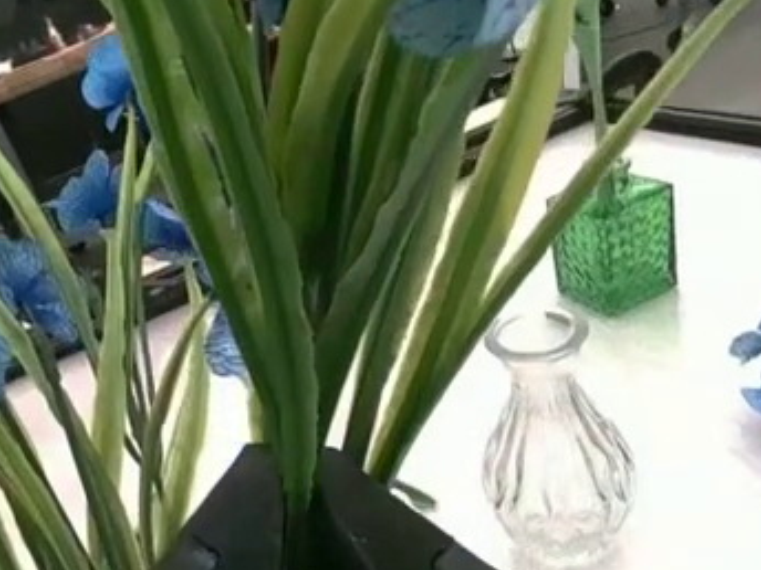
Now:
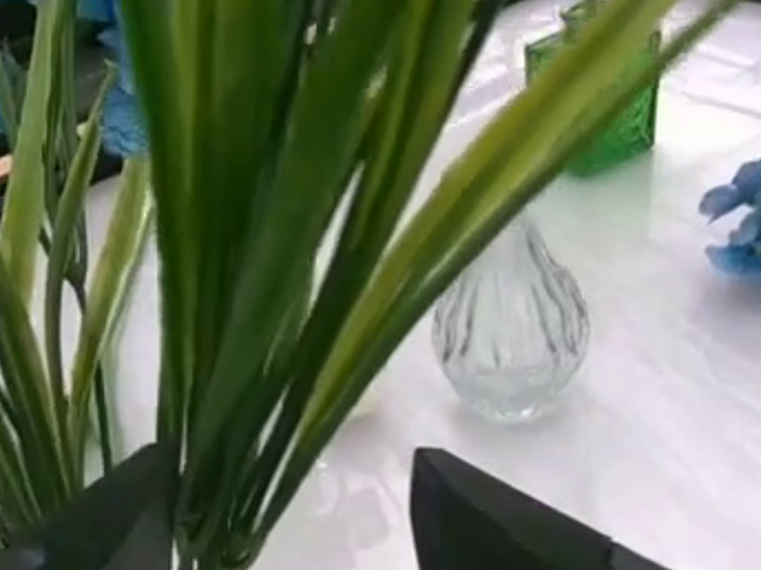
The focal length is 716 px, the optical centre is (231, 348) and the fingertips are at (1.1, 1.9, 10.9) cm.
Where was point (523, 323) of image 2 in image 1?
[570, 472]
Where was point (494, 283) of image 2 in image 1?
[539, 434]
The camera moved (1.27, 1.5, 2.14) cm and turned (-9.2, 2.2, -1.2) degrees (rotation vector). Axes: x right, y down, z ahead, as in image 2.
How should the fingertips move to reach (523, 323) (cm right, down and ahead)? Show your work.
Match in image 1: (570, 472)
Lens distortion: small
Without the rotation = (570, 472) rotated by (9.2, -2.2, 1.2) degrees = (531, 361)
Parallax in y = 361 − 323 = 38 px
Pixels from centre = 361 − 348 = 13 px
Depth = (focal length × move down − pixels from centre × move ahead) ÷ parallax = (716 × 1.5 − 13 × 2.14) ÷ 38 = (1074 − 27.82) ÷ 38 = 1046.18 ÷ 38 = 27.5 cm
Right of the camera = (x − centre x) × depth ÷ focal length = (523 − 231) × 27.5 ÷ 716 = 11.2 cm
Down from the camera = (y − centre y) × depth ÷ focal length = (323 − 348) × 27.5 ÷ 716 = -1.0 cm
From the fingertips = (right, down, depth) − fingertips = (11.2, -1.0, 27.5) − (1.1, 1.9, 10.9) = (10.1, -2.9, 16.6) cm
Between the fingers? no
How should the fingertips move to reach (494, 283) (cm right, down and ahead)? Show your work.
Match in image 1: (539, 434)
Lens distortion: small
Without the rotation = (539, 434) rotated by (9.2, -2.2, 1.2) degrees = (504, 324)
Parallax in y = 324 − 283 = 41 px
Pixels from centre = 324 − 348 = -24 px
Depth = (focal length × move down − pixels from centre × move ahead) ÷ parallax = (716 × 1.5 − (-24) × 2.14) ÷ 41 = (1074 − (-51.36)) ÷ 41 = 1125.36 ÷ 41 = 27.4 cm
Right of the camera = (x − centre x) × depth ÷ focal length = (494 − 231) × 27.4 ÷ 716 = 10.1 cm
Down from the camera = (y − centre y) × depth ÷ focal length = (283 − 348) × 27.4 ÷ 716 = -2.5 cm
From the fingertips = (right, down, depth) − fingertips = (10.1, -2.5, 27.4) − (1.1, 1.9, 10.9) = (9.0, -4.4, 16.5) cm
Between the fingers? no
